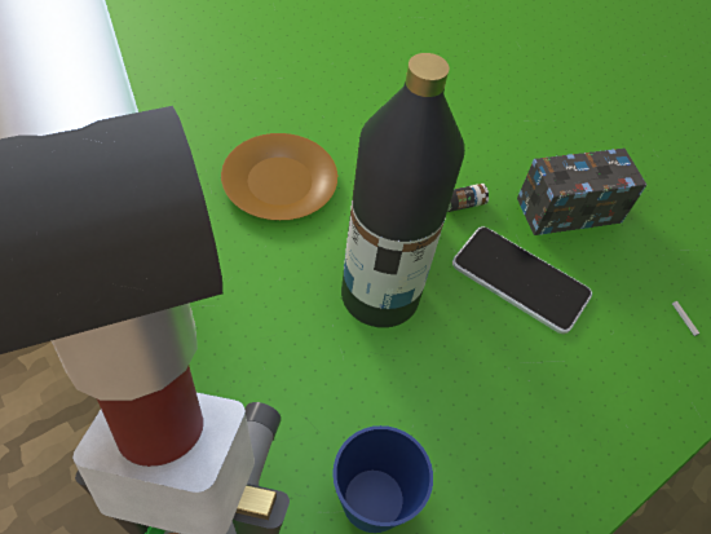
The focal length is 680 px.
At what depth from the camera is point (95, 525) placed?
47.55 inches

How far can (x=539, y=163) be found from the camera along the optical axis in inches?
30.93

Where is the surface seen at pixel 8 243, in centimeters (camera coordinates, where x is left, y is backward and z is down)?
(11.2, -21.8, -0.7)

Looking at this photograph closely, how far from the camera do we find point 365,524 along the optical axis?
55.3 cm

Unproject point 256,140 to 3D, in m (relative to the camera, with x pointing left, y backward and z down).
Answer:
(0.124, -0.850, -0.158)

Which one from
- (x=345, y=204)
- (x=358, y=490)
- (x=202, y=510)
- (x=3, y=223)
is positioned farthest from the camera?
(x=345, y=204)

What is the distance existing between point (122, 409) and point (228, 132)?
0.62m

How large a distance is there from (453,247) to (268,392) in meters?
0.28

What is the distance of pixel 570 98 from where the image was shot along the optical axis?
0.97m

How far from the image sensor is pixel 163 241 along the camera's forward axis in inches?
9.22

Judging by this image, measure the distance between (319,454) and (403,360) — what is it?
0.439ft

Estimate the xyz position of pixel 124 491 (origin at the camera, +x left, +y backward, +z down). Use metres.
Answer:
(0.117, -0.342, 0.114)

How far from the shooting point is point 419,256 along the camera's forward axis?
24.76 inches

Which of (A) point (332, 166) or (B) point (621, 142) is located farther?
(B) point (621, 142)

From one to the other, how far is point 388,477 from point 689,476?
987mm

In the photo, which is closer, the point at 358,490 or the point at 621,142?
the point at 358,490

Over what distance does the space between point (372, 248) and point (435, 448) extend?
205 millimetres

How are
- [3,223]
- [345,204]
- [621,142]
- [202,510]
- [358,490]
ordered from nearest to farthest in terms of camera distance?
[3,223] → [202,510] → [358,490] → [345,204] → [621,142]

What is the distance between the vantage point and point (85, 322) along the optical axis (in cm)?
24.6

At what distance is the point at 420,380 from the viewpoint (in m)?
0.70

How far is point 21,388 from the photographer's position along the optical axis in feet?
4.40

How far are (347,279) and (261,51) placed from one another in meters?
0.44

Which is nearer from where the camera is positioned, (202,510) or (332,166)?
(202,510)
